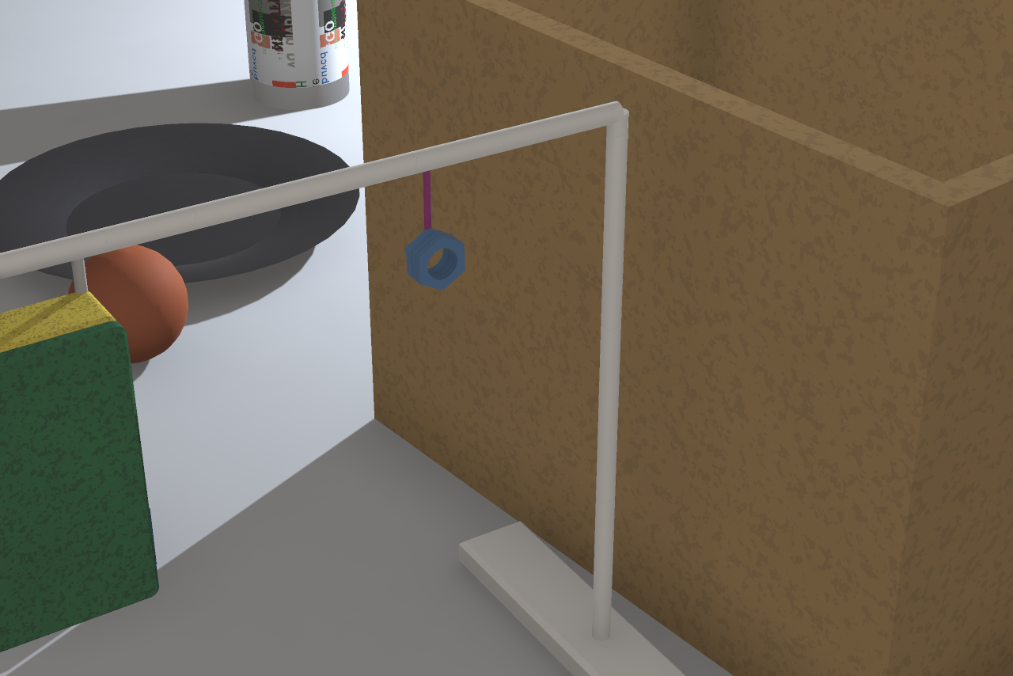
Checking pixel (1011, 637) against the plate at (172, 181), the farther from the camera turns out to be the plate at (172, 181).
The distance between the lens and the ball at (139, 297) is 0.853 m.
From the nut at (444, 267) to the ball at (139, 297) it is 0.321 m.
